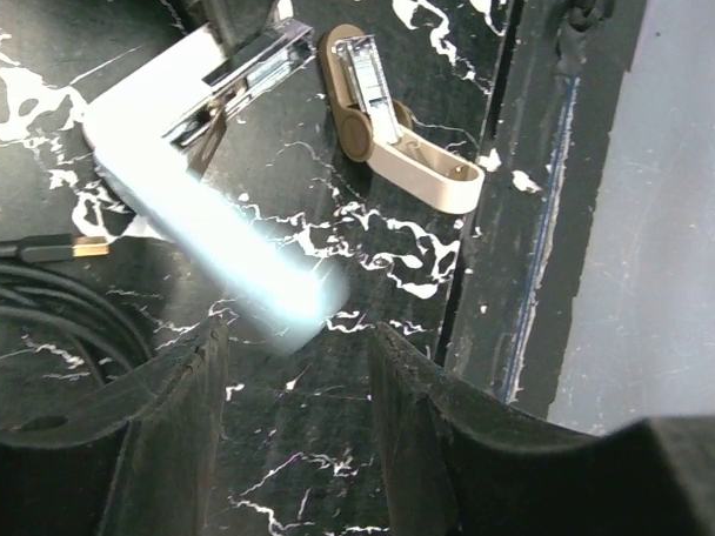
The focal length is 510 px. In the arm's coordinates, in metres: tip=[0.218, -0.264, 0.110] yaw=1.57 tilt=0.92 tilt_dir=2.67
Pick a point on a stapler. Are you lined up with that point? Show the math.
Stapler: pixel (158, 115)
Going straight down, the gripper lands at: (190, 289)
Error right in the picture: about -0.021 m
Error up in the picture: about 0.070 m
Picture right, in the arm's axes = (cos(yaw), sin(yaw)) = (cos(1.57), sin(1.57)) = (0.001, 1.000)
Picture up, in the arm's axes = (-sin(yaw), cos(yaw)) = (-1.000, 0.001)
Move = error right * picture right + error up * picture up = -0.021 * (0.001, 1.000) + 0.070 * (-1.000, 0.001) = (-0.070, -0.021) m
Target = tip + move = (0.218, -0.264) + (-0.070, -0.021) = (0.148, -0.285) m
Length of the move = sqrt((-0.070)^2 + (-0.021)^2) = 0.073 m
Lined up (within 0.02 m)? 0.073 >= 0.02, so no
